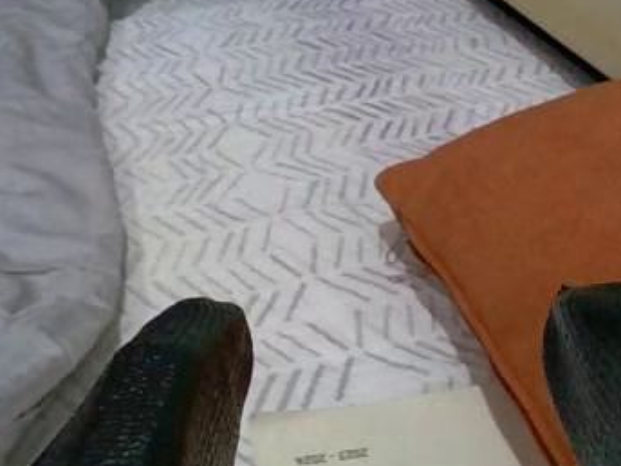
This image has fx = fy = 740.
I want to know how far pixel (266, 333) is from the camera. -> about 43.9 centimetres
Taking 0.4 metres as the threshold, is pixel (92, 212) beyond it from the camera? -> yes
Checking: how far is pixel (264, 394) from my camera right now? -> about 40.1 centimetres
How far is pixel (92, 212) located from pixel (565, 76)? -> about 43.2 centimetres
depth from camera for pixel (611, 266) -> about 33.1 centimetres
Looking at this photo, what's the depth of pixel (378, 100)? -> about 64.8 centimetres
